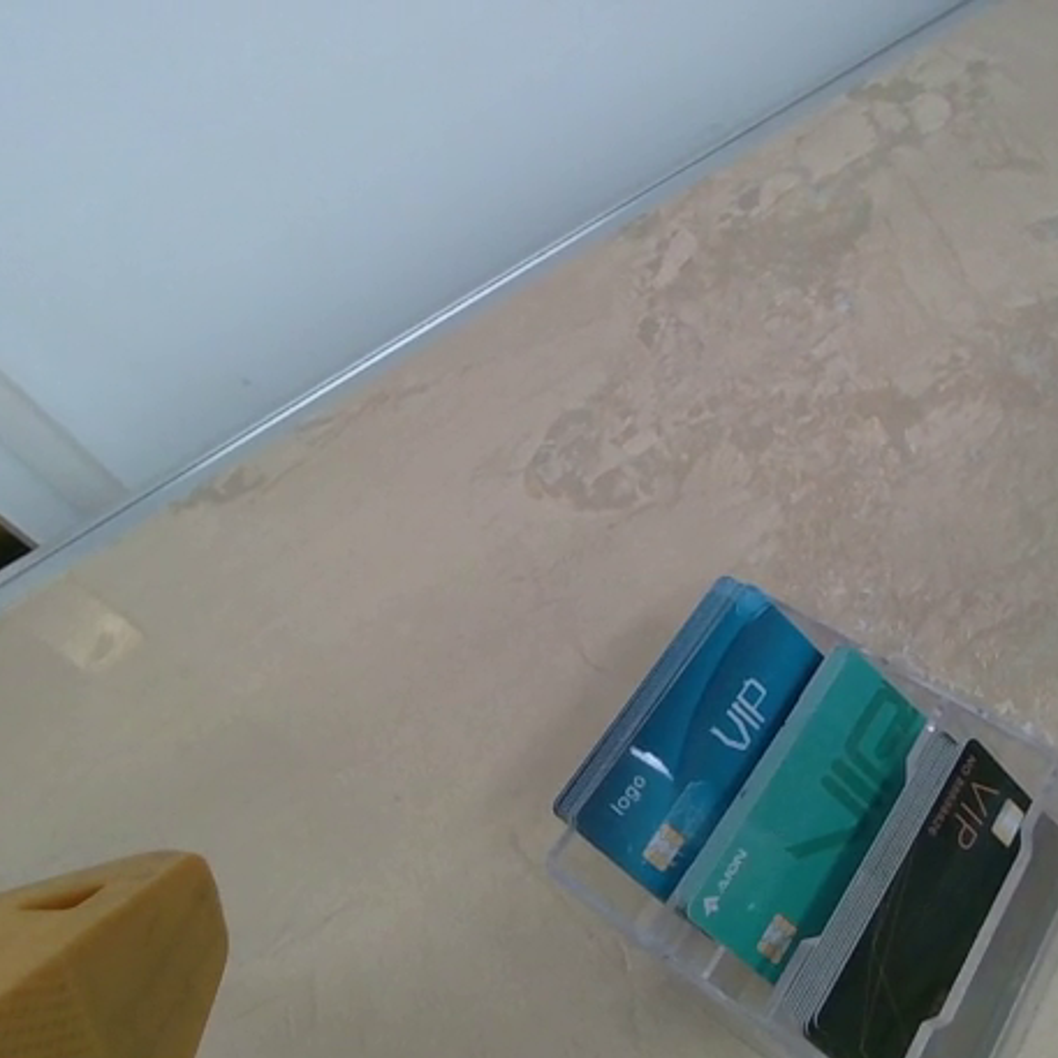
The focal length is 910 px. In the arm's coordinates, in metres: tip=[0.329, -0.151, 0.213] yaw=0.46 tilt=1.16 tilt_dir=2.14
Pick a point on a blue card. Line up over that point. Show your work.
Blue card: at (709, 730)
Spot straight below the gripper: below the image
Offset right in the image ≈ -0.019 m
Offset up in the image ≈ 0.090 m
Image right, in the arm's axes = (cos(yaw), sin(yaw)) = (cos(0.46), sin(0.46)) = (0.896, 0.444)
Image up, in the arm's axes = (-sin(yaw), cos(yaw)) = (-0.444, 0.896)
Move = offset right × image right + offset up × image up = -0.019 × (0.896, 0.444) + 0.090 × (-0.444, 0.896) = (-0.057, 0.072) m
Target = tip + move = (0.329, -0.151) + (-0.057, 0.072) = (0.272, -0.079) m
Distance to move = √((-0.057)² + 0.072²) = 0.092 m
Already lined up (within 0.02 m)? 0.092 ≥ 0.02, so no
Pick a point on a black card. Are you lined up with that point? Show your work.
Black card: at (929, 915)
Spot straight below the gripper: below the image
Offset right in the image ≈ 0.032 m
Offset up in the image ≈ 0.041 m
Image right, in the arm's axes = (cos(yaw), sin(yaw)) = (cos(0.46), sin(0.46)) = (0.896, 0.444)
Image up, in the arm's axes = (-sin(yaw), cos(yaw)) = (-0.444, 0.896)
Move = offset right × image right + offset up × image up = 0.032 × (0.896, 0.444) + 0.041 × (-0.444, 0.896) = (0.010, 0.051) m
Target = tip + move = (0.329, -0.151) + (0.010, 0.051) = (0.339, -0.100) m
Distance to move = √(0.010² + 0.051²) = 0.052 m
Lined up (within 0.02 m)? 0.052 ≥ 0.02, so no
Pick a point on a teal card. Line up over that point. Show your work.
Teal card: at (811, 811)
Spot straight below the gripper: below the image
Offset right in the image ≈ 0.006 m
Offset up in the image ≈ 0.068 m
Image right, in the arm's axes = (cos(yaw), sin(yaw)) = (cos(0.46), sin(0.46)) = (0.896, 0.444)
Image up, in the arm's axes = (-sin(yaw), cos(yaw)) = (-0.444, 0.896)
Move = offset right × image right + offset up × image up = 0.006 × (0.896, 0.444) + 0.068 × (-0.444, 0.896) = (-0.025, 0.064) m
Target = tip + move = (0.329, -0.151) + (-0.025, 0.064) = (0.304, -0.087) m
Distance to move = √((-0.025)² + 0.064²) = 0.069 m
Already lined up (within 0.02 m)? 0.069 ≥ 0.02, so no
